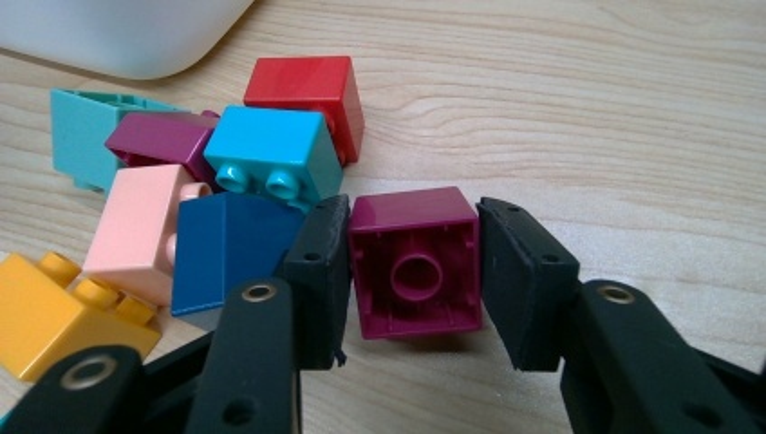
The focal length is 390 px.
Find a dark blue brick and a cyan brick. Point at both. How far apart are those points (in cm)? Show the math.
Dark blue brick: pixel (226, 252), depth ≈ 9.5 cm
Cyan brick: pixel (271, 154), depth ≈ 10.8 cm
Gap across the image ≈ 2.7 cm
Depth gap = 10.8 - 9.5 = 1.3 cm
Distance = sqrt(gap across the image^2 + depth gap^2) = sqrt(2.7^2 + 1.3^2) = 3.0 cm
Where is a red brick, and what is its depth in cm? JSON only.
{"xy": [308, 89], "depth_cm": 11.9}
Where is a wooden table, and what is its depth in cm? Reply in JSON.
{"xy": [631, 116], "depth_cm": 14.0}
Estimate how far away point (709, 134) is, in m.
0.133
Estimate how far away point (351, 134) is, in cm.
12.9
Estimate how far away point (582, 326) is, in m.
0.066
